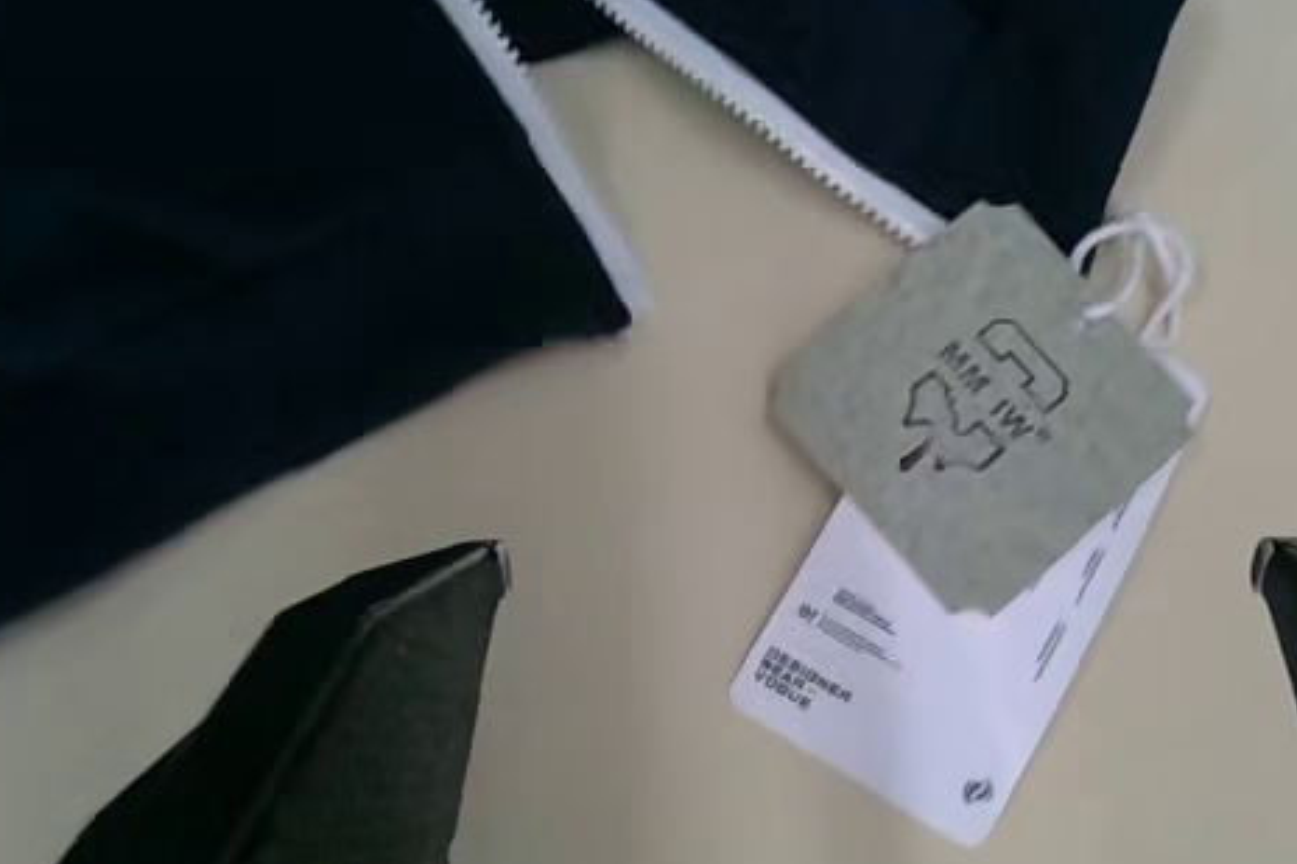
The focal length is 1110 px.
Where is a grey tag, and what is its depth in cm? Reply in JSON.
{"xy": [988, 423], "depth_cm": 23.1}
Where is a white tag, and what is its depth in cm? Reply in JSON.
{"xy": [918, 697], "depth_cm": 21.3}
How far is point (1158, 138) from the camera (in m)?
0.255
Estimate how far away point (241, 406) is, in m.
0.222
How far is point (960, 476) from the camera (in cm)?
22.7
